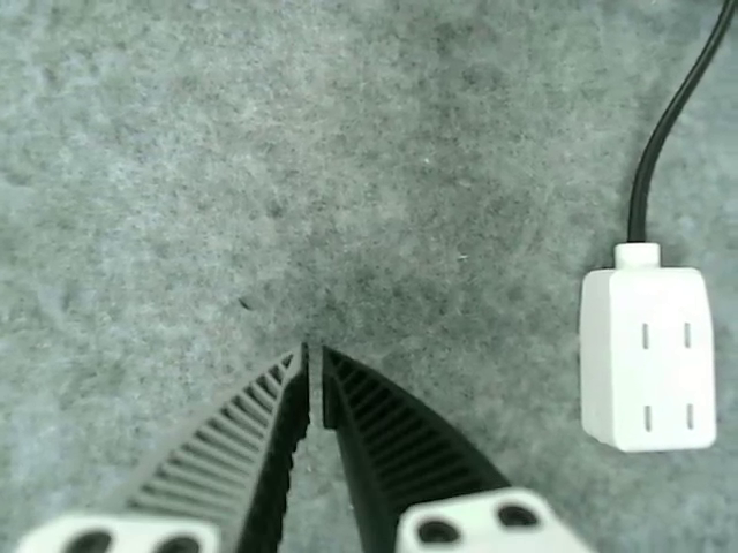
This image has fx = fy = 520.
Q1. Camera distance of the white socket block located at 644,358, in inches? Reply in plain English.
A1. Along the camera's viewing axis, the white socket block located at 644,358 is 5.5 inches out.

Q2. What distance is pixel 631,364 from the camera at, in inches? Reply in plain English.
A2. From the viewpoint of this photo, pixel 631,364 is 5.5 inches away.

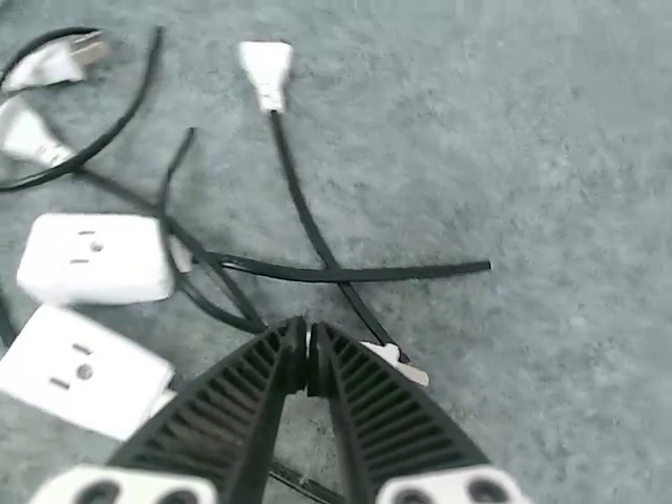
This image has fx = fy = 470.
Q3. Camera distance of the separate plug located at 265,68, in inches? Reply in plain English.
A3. Along the camera's viewing axis, the separate plug located at 265,68 is 8.8 inches out.

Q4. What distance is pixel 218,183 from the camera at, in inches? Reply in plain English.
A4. From the viewpoint of this photo, pixel 218,183 is 8.3 inches away.

